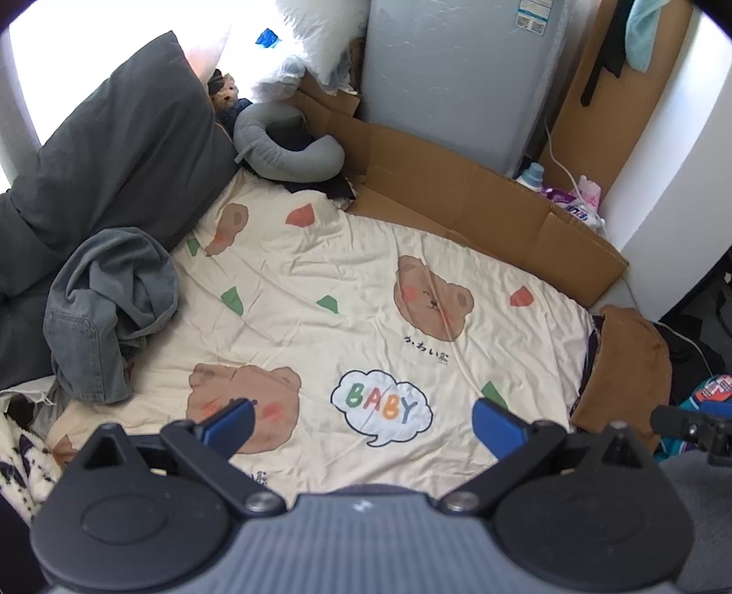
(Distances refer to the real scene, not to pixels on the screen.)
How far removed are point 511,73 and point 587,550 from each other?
0.81m

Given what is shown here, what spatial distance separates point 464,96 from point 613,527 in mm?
831

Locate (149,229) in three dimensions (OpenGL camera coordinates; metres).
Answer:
(-0.460, 0.199, -0.610)

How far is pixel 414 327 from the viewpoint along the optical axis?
2.236 ft

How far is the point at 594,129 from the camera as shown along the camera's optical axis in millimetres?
664

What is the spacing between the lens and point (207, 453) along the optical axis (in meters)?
0.07

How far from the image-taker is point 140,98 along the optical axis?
45.8 cm

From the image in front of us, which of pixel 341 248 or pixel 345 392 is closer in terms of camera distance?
pixel 345 392

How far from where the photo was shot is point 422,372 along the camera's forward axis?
2.080 feet

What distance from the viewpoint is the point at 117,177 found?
1.612 feet

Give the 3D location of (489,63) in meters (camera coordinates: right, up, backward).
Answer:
(0.277, 0.558, -0.535)

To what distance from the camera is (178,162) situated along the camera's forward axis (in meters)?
0.60

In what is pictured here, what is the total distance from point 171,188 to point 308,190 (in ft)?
1.08

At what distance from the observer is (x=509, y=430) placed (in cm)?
10.4

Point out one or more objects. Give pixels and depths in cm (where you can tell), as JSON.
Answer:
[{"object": "crumpled grey-blue denim garment", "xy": [110, 311], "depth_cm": 46.9}, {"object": "black-and-white knit", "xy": [23, 462]}, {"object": "grey neck pillow", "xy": [284, 146], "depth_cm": 75.2}, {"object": "grey appliance", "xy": [458, 78], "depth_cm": 59.8}, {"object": "folded brown garment", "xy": [627, 366], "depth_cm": 54.6}, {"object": "cream bear-print blanket", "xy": [320, 274], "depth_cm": 72.4}]

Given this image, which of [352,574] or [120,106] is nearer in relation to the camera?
[352,574]

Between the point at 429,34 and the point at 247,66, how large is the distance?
478 mm

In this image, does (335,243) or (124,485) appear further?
(335,243)
